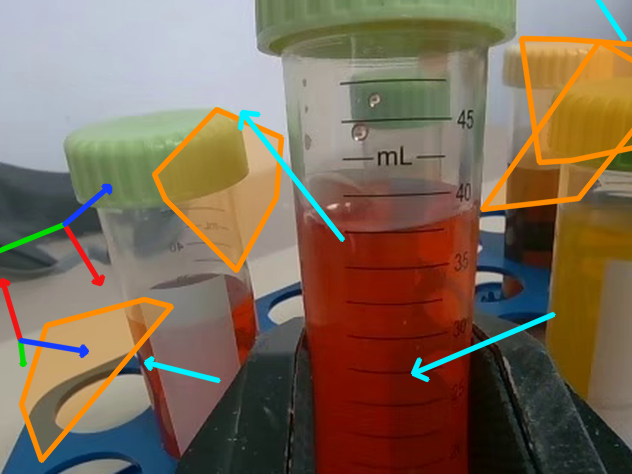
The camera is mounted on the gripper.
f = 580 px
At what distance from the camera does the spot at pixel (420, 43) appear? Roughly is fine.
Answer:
approximately 71 mm
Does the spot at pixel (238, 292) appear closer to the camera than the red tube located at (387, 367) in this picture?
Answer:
no
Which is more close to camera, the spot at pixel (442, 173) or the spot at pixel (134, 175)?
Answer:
the spot at pixel (442, 173)
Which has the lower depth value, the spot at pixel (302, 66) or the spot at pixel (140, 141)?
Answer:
the spot at pixel (302, 66)
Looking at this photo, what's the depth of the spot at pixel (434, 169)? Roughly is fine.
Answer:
approximately 74 mm
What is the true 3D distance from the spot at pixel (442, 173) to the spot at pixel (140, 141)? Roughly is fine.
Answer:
approximately 61 mm
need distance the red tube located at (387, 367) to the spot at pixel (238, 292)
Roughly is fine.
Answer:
approximately 60 mm
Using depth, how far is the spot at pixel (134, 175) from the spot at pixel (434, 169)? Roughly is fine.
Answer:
approximately 61 mm
